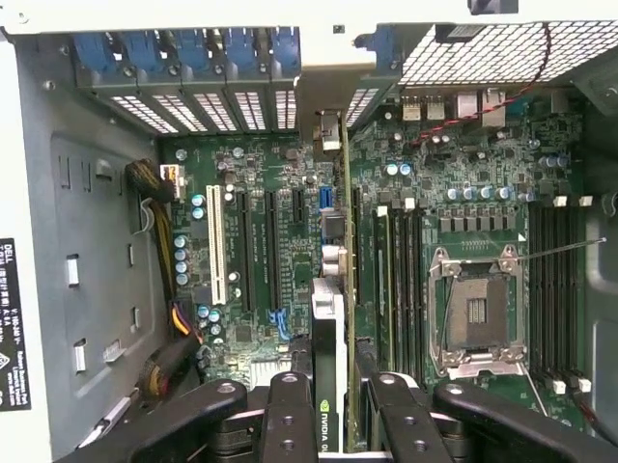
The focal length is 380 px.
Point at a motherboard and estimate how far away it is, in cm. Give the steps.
Location: (454, 204)
Edges: (175, 256), (582, 267)
Size in pixels = sqrt((582 - 175)^2 + (267 - 256)^2) = 407 px
Physical size: about 31.7 cm
Distance = focal length * physical size / size in pixels = 380 * 31.7 / 407 = 29.6 cm
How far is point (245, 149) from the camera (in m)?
0.284
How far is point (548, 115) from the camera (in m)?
0.278
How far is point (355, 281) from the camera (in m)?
0.291
